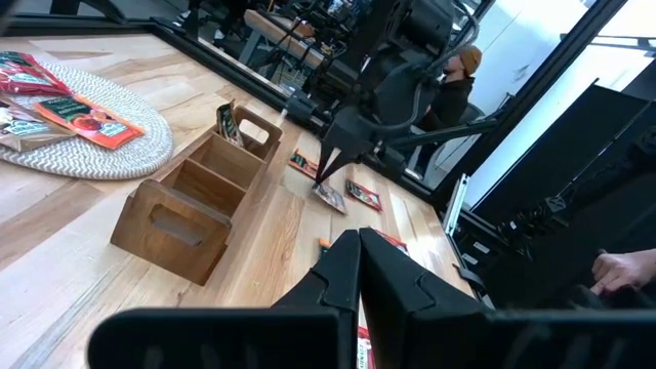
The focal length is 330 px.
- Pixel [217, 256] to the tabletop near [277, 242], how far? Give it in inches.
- 4.5 in
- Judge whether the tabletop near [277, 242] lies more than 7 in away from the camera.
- Yes
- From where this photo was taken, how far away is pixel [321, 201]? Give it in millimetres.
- 500 mm
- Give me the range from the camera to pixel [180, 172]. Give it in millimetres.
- 304 mm
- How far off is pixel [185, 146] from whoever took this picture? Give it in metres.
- 0.413 m
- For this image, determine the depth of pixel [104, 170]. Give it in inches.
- 11.6 in
